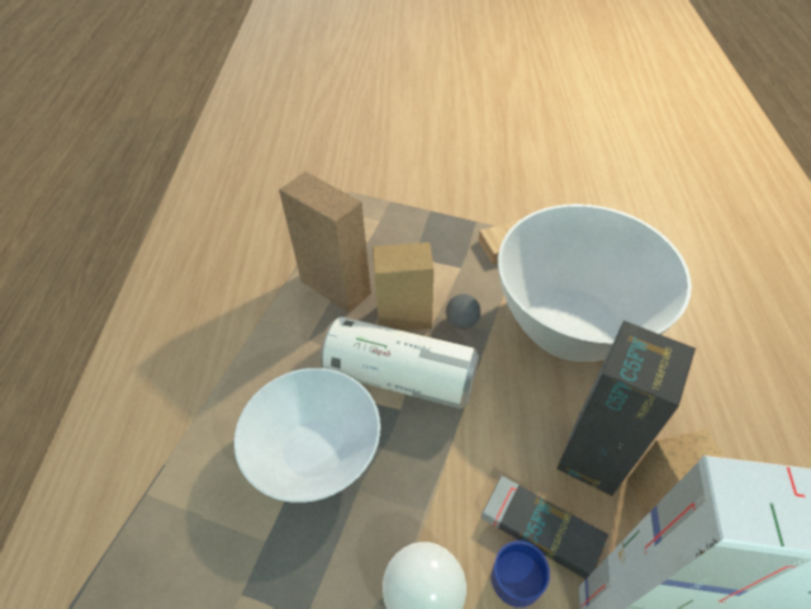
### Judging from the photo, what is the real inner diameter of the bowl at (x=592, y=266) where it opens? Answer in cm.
Approximately 15.9 centimetres.

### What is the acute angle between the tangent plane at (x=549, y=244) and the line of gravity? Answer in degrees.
Approximately 24 degrees.

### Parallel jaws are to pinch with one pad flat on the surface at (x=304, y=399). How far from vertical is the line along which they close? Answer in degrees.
Approximately 46 degrees.

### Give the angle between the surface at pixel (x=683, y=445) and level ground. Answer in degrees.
Approximately 0 degrees.

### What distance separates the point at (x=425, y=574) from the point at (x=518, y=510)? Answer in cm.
Approximately 10.1 centimetres.

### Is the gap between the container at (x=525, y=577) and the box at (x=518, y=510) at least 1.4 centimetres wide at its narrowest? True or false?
False.

